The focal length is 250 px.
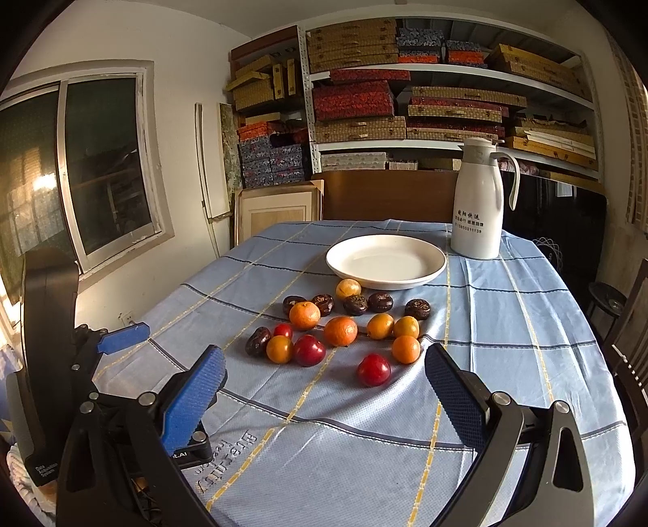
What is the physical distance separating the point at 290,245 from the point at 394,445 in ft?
1.992

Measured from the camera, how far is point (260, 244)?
75.0cm

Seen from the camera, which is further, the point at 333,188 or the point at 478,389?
the point at 333,188

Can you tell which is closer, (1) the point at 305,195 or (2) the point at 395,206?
(2) the point at 395,206

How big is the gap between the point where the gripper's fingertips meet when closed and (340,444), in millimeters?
148

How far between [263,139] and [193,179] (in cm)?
56.5

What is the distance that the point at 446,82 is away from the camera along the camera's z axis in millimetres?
1091

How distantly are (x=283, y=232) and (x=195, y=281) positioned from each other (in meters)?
0.380

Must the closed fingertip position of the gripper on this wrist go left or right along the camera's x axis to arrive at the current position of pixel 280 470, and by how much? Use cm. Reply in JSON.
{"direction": "left", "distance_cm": 4.4}

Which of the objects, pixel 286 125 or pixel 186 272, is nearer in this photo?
pixel 186 272

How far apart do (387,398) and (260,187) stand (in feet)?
5.336

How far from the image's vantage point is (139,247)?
112.0 cm

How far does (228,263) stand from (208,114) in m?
1.342

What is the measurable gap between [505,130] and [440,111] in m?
0.442

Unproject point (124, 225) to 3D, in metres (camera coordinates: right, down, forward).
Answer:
(-1.151, -0.289, 1.057)

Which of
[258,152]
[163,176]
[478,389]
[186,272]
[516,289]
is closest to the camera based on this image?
[478,389]

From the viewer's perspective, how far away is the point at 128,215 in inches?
42.10

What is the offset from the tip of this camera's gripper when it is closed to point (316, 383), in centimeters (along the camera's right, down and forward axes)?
(-1.3, 9.3, 15.2)

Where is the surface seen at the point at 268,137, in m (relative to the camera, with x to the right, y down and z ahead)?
(-0.402, -0.972, 1.528)

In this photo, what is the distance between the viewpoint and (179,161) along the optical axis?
1221mm

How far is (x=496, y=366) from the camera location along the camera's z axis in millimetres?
259

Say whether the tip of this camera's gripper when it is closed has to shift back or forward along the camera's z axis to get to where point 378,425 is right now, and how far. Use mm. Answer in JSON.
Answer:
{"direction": "forward", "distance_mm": 92}

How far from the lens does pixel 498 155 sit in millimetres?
431

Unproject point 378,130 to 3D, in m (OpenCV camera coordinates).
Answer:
(0.291, -0.810, 1.197)

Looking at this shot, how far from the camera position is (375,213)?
1.403 metres

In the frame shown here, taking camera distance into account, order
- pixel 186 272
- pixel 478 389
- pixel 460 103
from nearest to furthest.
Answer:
pixel 478 389, pixel 460 103, pixel 186 272

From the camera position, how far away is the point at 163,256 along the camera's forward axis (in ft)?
4.044
